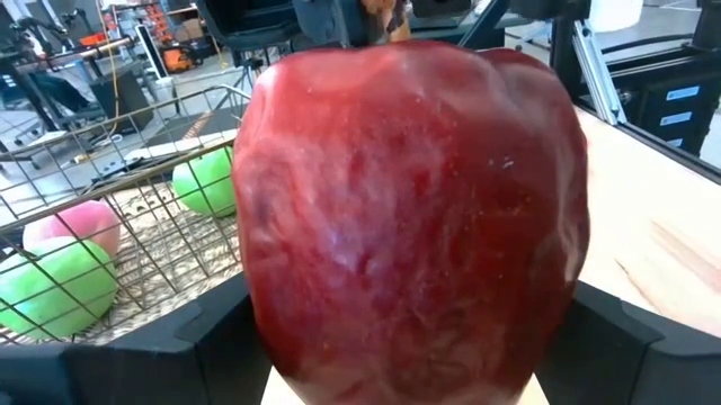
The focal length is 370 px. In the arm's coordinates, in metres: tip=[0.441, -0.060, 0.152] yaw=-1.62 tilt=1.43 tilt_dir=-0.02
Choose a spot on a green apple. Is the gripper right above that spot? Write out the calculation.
Green apple: pixel (69, 264)
Where the gripper would land: below the picture
Error right in the picture ≈ -0.256 m
Error up in the picture ≈ 0.139 m
Picture right, in the arm's axes = (cos(yaw), sin(yaw)) = (cos(-1.62), sin(-1.62)) = (-0.049, -0.999)
Picture up, in the arm's axes = (-sin(yaw), cos(yaw)) = (0.999, -0.049)
Move = error right × picture right + error up × picture up = -0.256 × (-0.049, -0.999) + 0.139 × (0.999, -0.049) = (0.151, 0.249) m
Target = tip + move = (0.441, -0.060) + (0.151, 0.249) = (0.592, 0.189) m
Distance to move = √(0.151² + 0.249²) = 0.291 m
Lined up (within 0.02 m)? 0.291 ≥ 0.02, so no
